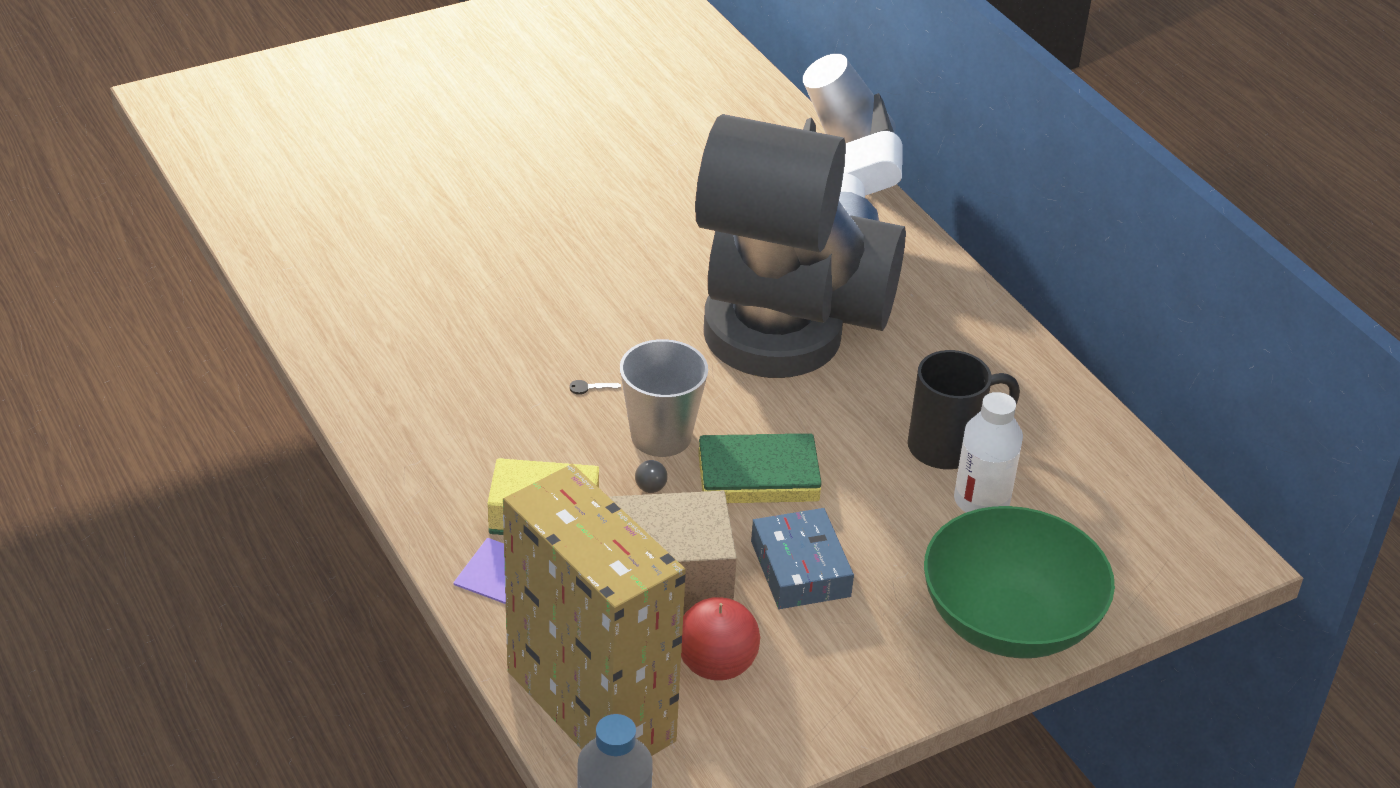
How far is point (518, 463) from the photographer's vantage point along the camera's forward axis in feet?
6.341

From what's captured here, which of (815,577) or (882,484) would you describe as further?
(882,484)

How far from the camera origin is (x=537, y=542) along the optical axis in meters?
1.641

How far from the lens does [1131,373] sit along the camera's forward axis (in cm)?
217.4

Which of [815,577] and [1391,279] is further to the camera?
[1391,279]

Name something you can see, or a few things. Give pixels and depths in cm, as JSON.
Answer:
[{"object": "sponge", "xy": [760, 467], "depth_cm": 196.5}, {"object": "mug", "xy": [949, 404], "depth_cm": 195.5}]

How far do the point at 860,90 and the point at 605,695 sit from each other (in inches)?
34.54

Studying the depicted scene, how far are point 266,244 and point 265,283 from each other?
66mm

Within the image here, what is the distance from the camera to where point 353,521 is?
277.0cm

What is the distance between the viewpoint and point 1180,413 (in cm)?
212.0

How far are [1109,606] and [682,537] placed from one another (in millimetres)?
369

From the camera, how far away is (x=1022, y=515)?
1.891 metres

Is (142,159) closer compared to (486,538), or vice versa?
(486,538)

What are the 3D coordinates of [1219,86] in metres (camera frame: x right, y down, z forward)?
(0.897, -0.531, 3.649)

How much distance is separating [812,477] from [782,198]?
26.2 centimetres

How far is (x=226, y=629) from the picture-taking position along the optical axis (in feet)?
8.594

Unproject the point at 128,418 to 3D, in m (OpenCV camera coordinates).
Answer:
(-0.784, 0.034, 2.901)

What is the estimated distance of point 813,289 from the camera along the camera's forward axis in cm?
202.9
